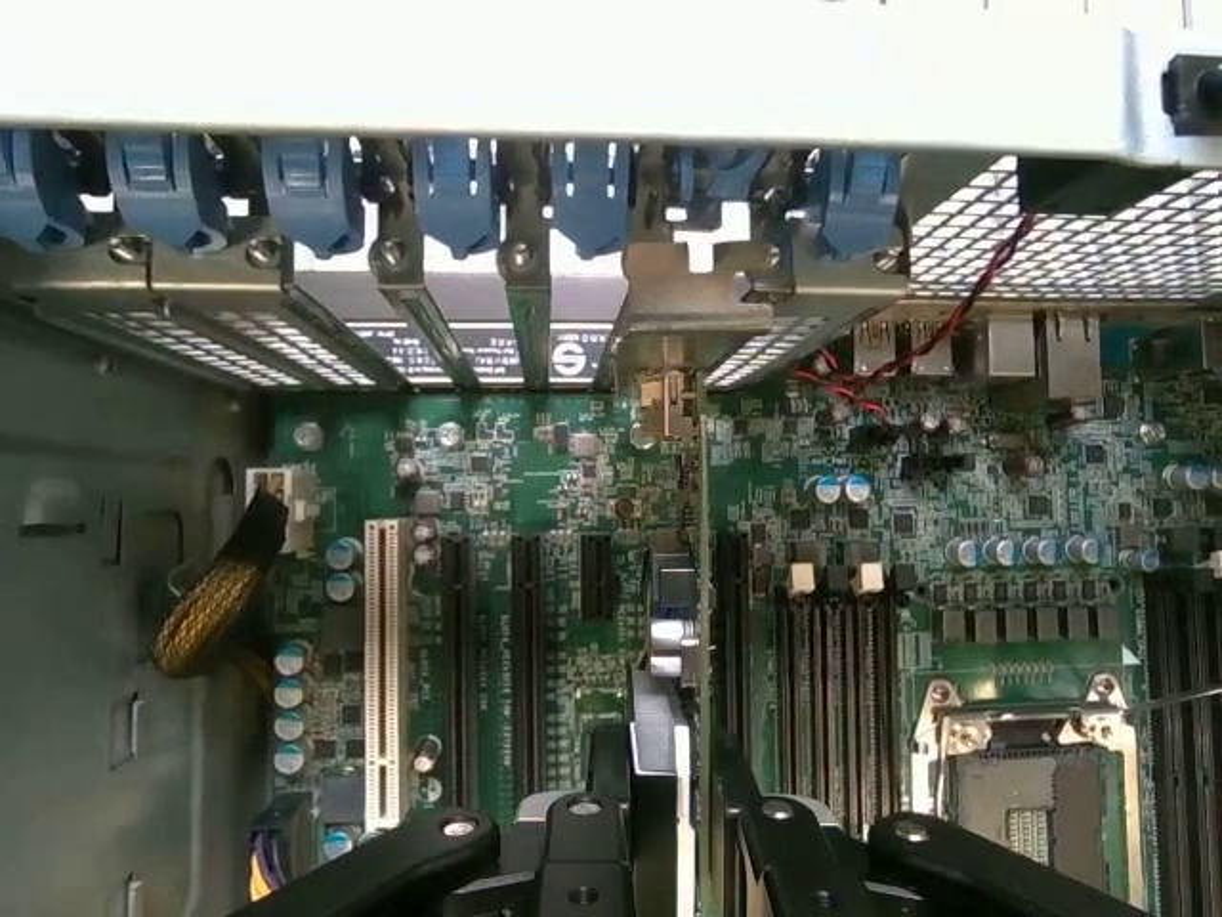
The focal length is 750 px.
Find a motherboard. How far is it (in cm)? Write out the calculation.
Location: (936, 568)
Endpoints: (270, 588), (1149, 641)
Apparent span = √((1149 − 270)² + (641 − 588)²) = 881 px
Actual span ≈ 27.6 cm
Depth = focal length × actual span ÷ apparent span = 750 × 27.6 ÷ 881 = 23.5 cm
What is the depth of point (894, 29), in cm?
8.4
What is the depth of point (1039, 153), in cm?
8.6
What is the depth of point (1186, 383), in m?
0.249
